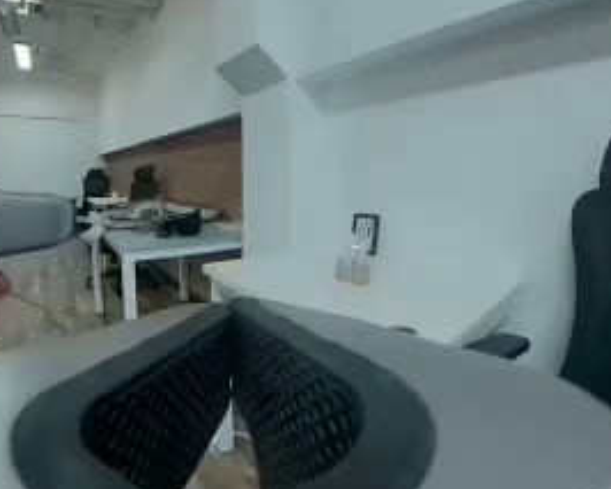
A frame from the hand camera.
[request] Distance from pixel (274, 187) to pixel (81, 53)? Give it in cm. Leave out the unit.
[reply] 470.5
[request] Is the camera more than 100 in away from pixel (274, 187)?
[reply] no
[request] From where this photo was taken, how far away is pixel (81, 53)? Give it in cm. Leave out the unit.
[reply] 392.8
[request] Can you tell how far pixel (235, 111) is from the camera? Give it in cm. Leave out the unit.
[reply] 181.8
